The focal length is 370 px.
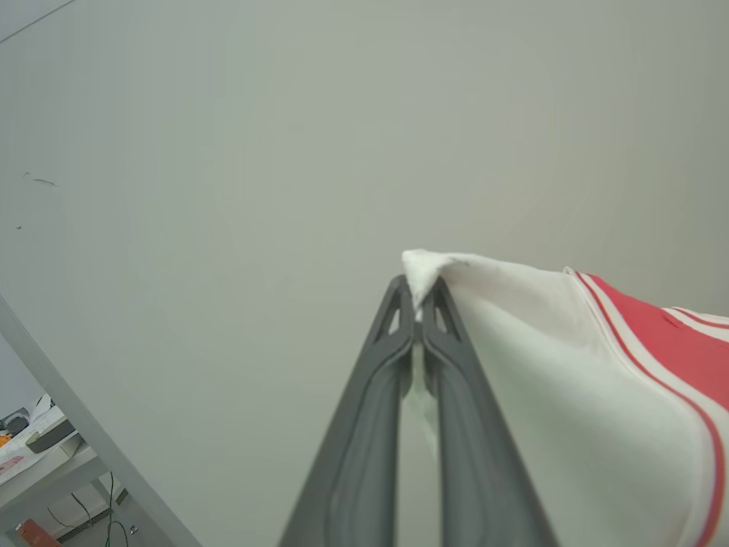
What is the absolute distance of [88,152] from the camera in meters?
0.361

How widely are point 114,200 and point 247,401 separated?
0.258m

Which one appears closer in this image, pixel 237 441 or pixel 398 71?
pixel 398 71

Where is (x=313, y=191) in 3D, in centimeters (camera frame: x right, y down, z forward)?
(-4.9, -8.1, 36.6)

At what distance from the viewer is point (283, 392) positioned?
0.453 metres

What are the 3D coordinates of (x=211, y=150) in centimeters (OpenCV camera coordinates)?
(-14.3, -11.6, 35.8)

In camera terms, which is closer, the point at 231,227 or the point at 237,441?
the point at 231,227

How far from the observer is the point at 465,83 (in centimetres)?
35.3

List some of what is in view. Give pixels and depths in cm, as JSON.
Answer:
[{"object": "plain pale wall", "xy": [258, 152], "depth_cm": 35.9}]

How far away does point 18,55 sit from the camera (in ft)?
1.154

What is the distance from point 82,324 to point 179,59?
0.997 feet

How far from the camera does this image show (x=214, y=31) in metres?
0.340

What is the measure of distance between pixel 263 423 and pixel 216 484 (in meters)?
0.103

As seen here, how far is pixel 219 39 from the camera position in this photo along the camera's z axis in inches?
13.43

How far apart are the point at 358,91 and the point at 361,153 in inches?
2.25

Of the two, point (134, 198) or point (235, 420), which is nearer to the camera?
point (134, 198)

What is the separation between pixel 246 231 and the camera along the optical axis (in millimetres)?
375

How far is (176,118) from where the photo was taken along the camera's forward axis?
35.2 centimetres
